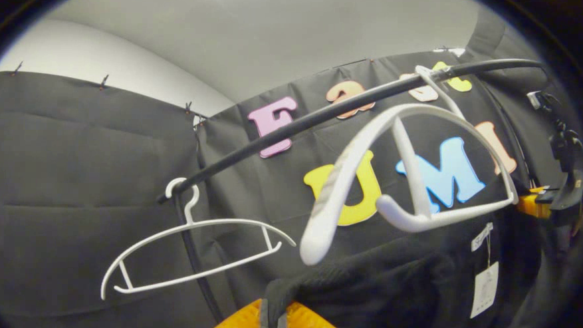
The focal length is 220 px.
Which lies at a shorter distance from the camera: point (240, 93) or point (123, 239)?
The nearer one is point (123, 239).
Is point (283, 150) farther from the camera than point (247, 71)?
no
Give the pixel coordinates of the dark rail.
(349, 105)
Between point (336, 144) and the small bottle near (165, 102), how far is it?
There isn't a small bottle in this view.
